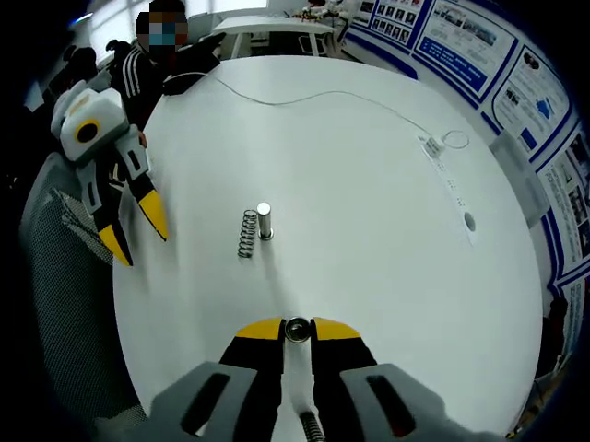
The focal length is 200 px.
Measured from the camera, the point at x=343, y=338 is 0.076m away.
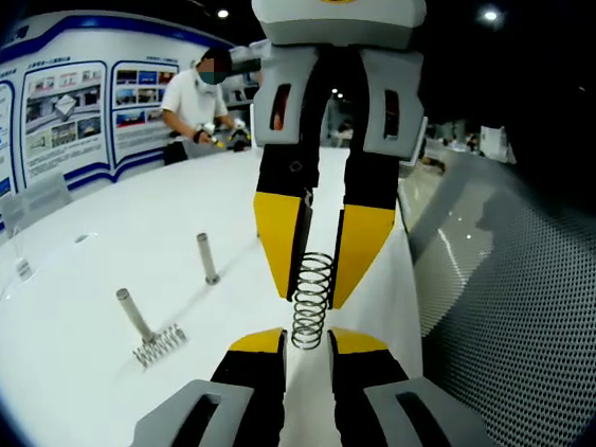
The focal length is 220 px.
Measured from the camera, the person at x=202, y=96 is 1.251m away.
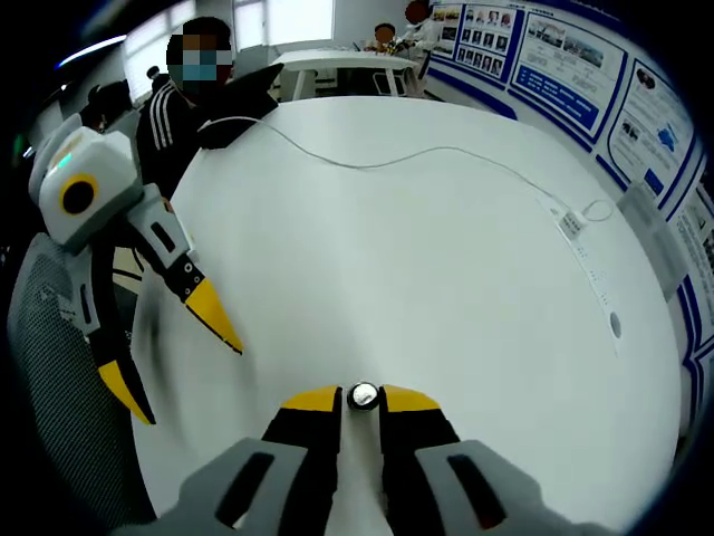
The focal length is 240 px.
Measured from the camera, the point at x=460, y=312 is 0.188m away.
